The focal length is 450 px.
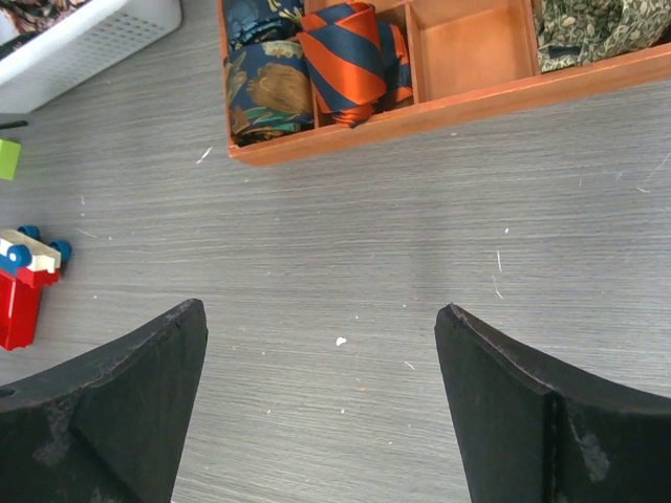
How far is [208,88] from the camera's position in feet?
1.56

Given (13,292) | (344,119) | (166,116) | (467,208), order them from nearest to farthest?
(344,119) → (467,208) → (166,116) → (13,292)

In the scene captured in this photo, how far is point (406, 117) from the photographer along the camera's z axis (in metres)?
0.35

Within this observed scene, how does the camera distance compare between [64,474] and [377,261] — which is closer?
[64,474]

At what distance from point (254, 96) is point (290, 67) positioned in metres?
0.04

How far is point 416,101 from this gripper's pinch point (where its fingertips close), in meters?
0.24

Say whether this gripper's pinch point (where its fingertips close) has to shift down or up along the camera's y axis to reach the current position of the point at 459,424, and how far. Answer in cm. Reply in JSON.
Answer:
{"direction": "down", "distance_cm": 2.7}

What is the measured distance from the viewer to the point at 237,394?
451 mm

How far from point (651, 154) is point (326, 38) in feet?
0.80

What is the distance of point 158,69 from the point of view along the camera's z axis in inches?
19.82

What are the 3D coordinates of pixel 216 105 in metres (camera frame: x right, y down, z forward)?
(-0.124, -0.152, 0.472)

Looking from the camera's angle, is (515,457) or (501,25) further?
(501,25)

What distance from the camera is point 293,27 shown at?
37.1cm

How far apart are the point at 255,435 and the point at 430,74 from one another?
0.37 m

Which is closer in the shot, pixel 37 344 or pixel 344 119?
pixel 344 119

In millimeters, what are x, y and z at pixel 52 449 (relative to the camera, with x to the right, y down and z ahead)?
(-42, 29, 65)

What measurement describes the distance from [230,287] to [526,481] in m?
0.40

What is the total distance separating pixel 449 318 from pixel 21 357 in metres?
0.64

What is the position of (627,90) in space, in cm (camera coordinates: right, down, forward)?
(21.2, -11.7, 33.1)

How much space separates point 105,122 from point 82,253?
0.16 m

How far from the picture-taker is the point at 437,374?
1.234 ft

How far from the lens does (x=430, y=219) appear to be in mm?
383

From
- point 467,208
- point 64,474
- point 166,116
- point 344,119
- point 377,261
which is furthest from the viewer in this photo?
point 166,116

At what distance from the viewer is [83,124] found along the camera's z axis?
0.55 m

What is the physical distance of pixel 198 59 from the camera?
1.582ft

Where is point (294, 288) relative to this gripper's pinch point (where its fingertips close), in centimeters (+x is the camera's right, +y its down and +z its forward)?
(-3.4, 1.5, 28.1)

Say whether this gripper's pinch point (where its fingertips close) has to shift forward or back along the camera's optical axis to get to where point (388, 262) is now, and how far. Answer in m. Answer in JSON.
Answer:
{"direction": "forward", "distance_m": 0.247}
